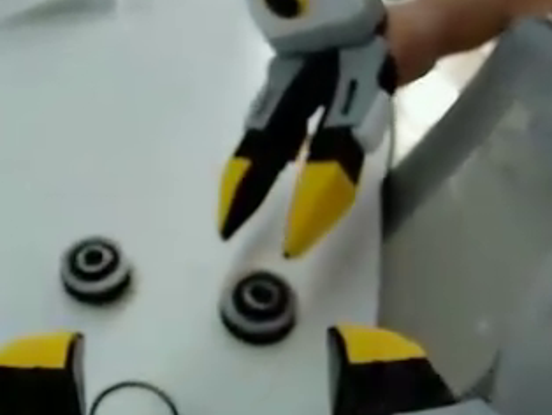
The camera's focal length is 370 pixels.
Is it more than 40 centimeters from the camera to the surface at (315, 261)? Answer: No
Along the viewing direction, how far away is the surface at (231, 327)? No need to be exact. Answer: Around 19 centimeters
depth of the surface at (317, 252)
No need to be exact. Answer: Around 26 centimeters
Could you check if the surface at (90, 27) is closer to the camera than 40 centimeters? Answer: No
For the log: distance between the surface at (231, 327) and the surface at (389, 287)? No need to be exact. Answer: Around 17 centimeters
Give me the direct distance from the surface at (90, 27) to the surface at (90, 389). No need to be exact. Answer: Around 63 centimeters
